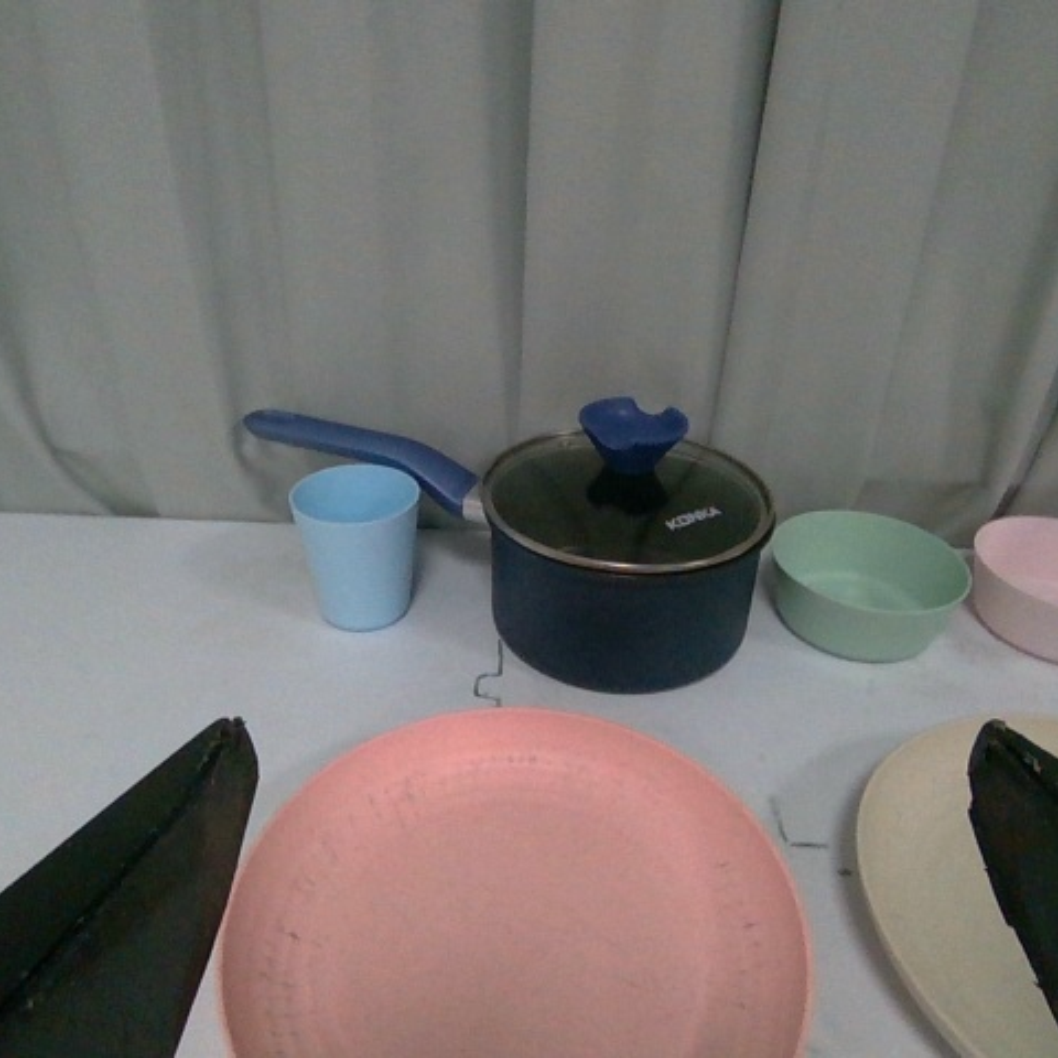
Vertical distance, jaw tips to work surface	26.9 centimetres
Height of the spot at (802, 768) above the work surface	0.0 centimetres
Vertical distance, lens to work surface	34.1 centimetres
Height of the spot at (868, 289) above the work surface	19.8 centimetres
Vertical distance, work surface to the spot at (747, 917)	2.2 centimetres
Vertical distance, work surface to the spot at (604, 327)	16.8 centimetres
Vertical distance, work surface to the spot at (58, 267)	19.7 centimetres
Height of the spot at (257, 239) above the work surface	21.5 centimetres
